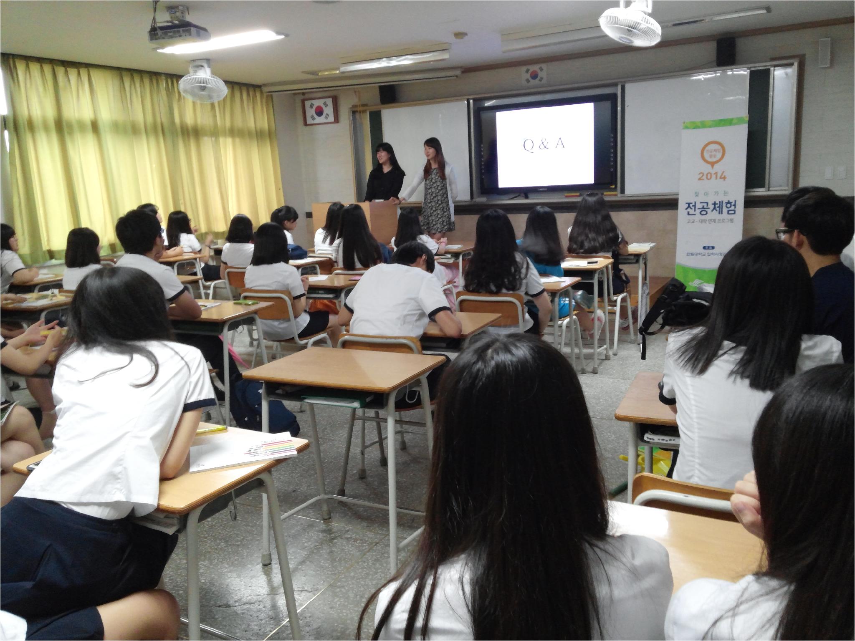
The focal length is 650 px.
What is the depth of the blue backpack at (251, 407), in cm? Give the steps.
Opposite edges: (230, 406), (296, 417)
Real size ≈ 29.5 cm
Apparent size = √((296 - 230)² + (417 - 406)²) = 67 px
Depth = focal length × real size / apparent size = 650 × 29.5 / 67 = 286.2 cm
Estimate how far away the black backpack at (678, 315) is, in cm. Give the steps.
Opposite edges: (691, 291), (644, 359)
Real size ≈ 25.7 cm
Apparent size = √((691 - 644)² + (359 - 291)²) = 83 px
Depth = focal length × real size / apparent size = 650 × 25.7 / 83 = 201.3 cm
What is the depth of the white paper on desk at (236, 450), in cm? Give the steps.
Opposite edges: (189, 457), (298, 439)
Real size ≈ 31.2 cm
Apparent size = √((298 - 189)² + (457 - 439)²) = 110 px
Depth = focal length × real size / apparent size = 650 × 31.2 / 110 = 184.4 cm
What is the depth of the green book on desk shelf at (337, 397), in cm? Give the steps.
Opposite edges: (305, 391), (372, 399)
Real size ≈ 23.8 cm
Apparent size = √((372 - 305)² + (399 - 391)²) = 67 px
Depth = focal length × real size / apparent size = 650 × 23.8 / 67 = 230.9 cm
